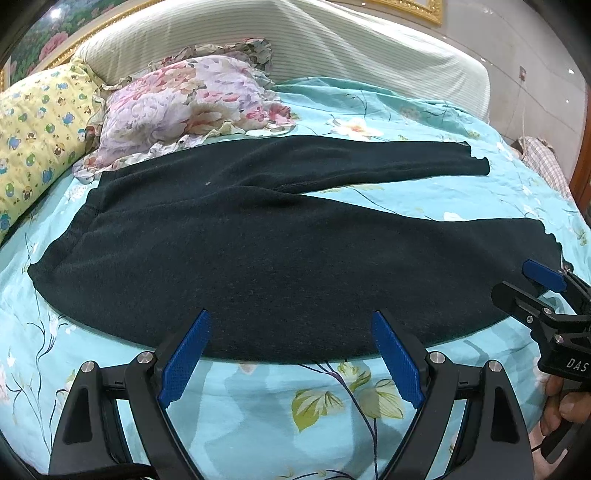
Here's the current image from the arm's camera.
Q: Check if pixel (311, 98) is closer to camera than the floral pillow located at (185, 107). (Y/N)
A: N
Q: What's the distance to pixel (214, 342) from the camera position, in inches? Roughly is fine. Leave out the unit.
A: 5
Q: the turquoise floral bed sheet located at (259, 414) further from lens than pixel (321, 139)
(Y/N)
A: N
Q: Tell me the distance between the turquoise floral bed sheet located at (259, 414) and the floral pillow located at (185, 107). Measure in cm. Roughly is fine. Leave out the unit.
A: 46
